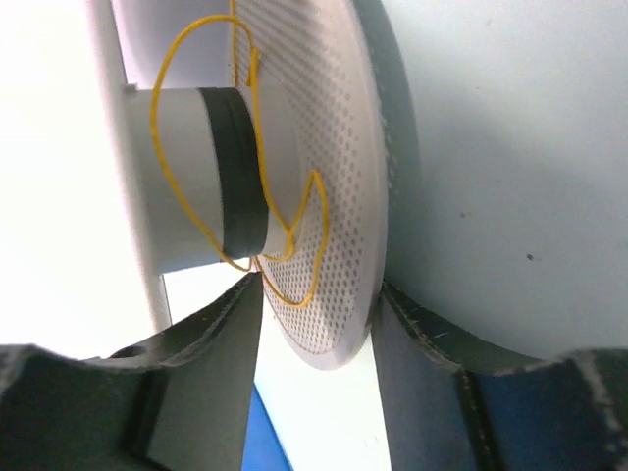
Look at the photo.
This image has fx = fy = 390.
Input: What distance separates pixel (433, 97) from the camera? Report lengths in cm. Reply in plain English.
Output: Roughly 10.5 centimeters.
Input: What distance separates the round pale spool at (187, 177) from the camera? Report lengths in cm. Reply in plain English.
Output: Roughly 13.2 centimeters.
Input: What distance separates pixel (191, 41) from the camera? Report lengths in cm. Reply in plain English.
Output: Roughly 24.2 centimeters.
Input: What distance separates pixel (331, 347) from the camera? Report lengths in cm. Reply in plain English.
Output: Roughly 16.2 centimeters.
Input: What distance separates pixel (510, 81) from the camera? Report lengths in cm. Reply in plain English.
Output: Roughly 8.5 centimeters.
